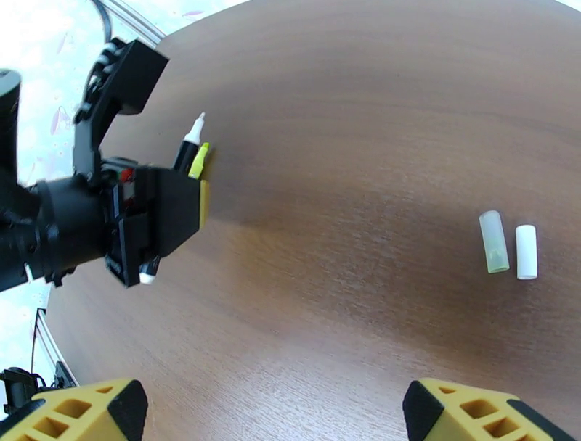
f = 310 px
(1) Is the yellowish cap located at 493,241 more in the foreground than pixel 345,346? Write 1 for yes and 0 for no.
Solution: 1
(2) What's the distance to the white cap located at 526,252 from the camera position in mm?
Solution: 138
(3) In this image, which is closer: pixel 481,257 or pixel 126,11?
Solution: pixel 481,257
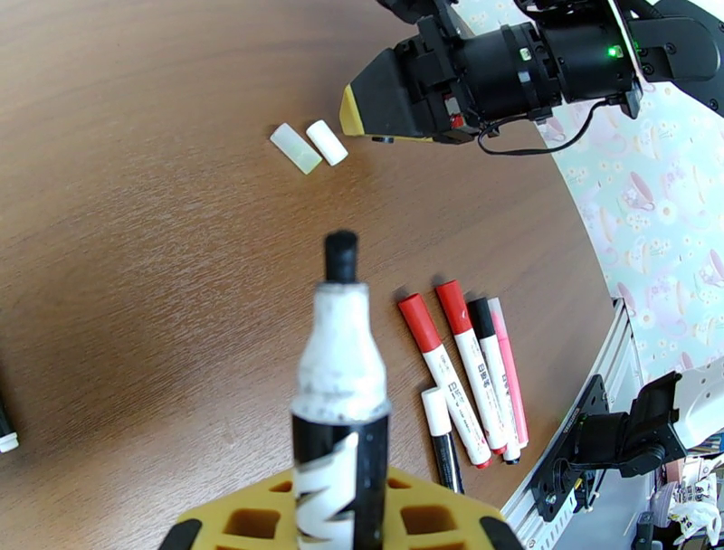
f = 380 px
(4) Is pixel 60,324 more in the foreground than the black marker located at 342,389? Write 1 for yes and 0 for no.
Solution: 0
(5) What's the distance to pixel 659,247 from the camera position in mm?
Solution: 436
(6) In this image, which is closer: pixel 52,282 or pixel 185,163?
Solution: pixel 52,282
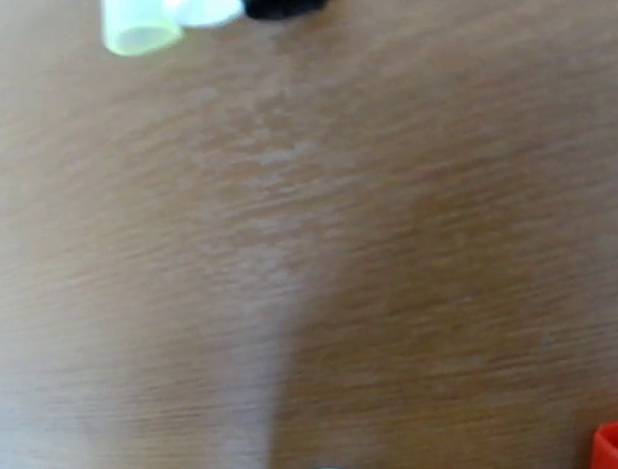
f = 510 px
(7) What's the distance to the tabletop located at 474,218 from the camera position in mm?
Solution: 83
